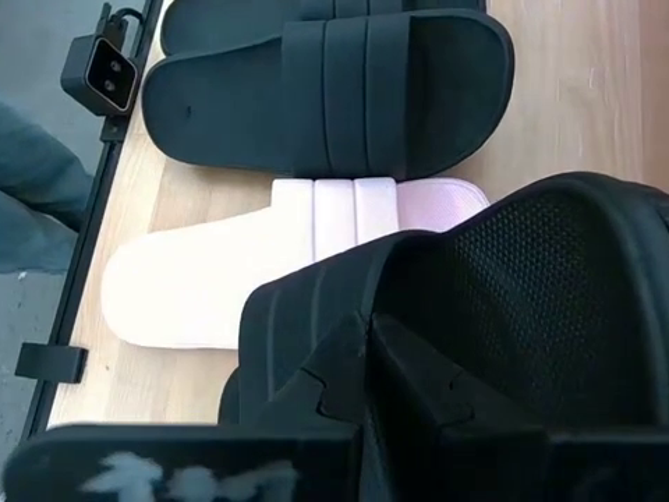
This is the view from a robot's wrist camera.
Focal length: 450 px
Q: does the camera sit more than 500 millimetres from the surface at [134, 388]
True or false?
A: false
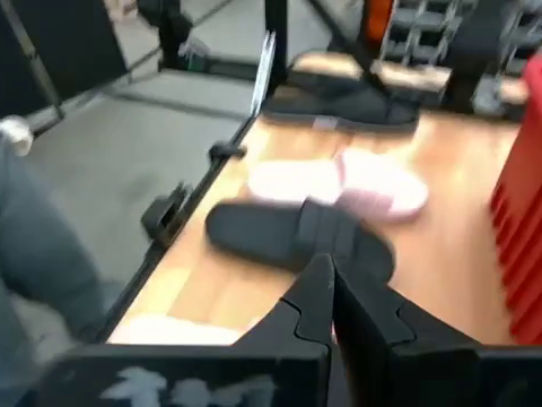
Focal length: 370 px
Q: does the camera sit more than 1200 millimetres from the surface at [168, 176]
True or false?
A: true
